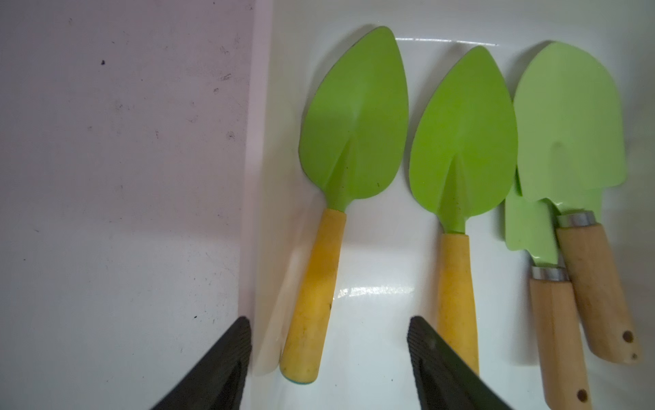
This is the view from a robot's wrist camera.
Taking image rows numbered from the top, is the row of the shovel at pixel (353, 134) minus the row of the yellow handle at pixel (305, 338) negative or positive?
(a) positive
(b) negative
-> (b) negative
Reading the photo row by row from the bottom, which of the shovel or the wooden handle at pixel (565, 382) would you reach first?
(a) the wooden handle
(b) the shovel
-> (a) the wooden handle
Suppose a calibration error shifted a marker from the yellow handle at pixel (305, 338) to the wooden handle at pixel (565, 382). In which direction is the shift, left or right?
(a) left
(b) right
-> (b) right
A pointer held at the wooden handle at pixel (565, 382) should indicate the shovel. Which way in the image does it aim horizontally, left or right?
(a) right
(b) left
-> (b) left
